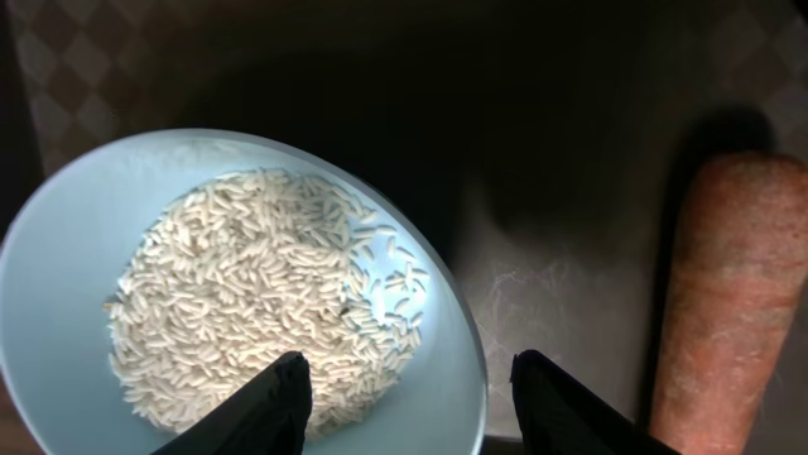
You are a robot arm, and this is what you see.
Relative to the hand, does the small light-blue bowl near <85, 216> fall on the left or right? left
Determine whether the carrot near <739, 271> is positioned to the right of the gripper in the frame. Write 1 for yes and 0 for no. 1
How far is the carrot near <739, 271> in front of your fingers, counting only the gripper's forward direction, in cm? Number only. 1.3
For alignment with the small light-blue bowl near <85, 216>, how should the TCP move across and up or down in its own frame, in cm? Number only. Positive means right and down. -7.8, -3.1
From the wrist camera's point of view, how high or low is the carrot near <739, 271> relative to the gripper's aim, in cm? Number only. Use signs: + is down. -2.0
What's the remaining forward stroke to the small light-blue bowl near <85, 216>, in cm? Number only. 2.0
